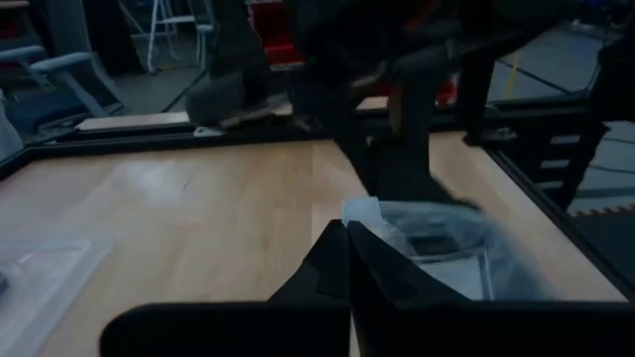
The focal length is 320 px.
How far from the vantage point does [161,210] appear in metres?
0.390

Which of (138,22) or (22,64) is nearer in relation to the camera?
(22,64)

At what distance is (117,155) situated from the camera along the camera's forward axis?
1.732 ft

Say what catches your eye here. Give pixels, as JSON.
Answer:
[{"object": "clear bag", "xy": [366, 210]}]

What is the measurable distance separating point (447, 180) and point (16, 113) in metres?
2.144

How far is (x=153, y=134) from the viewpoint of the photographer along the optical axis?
21.72 inches

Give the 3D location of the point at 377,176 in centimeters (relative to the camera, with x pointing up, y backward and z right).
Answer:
(0.3, -16.5, 3.0)

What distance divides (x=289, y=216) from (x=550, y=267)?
0.831 ft

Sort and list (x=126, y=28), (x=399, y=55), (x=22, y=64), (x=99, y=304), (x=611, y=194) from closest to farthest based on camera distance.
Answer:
(x=399, y=55)
(x=99, y=304)
(x=611, y=194)
(x=22, y=64)
(x=126, y=28)

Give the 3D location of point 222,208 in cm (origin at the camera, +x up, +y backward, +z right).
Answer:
(-3.3, -38.5, -11.6)

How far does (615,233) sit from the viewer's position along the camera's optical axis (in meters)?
1.307

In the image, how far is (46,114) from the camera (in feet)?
5.251

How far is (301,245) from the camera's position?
323mm

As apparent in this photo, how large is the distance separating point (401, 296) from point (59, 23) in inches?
91.95

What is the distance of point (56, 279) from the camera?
0.305 metres

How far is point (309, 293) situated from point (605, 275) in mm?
323

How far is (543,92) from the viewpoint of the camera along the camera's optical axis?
8.992 feet

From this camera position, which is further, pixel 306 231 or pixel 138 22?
pixel 138 22
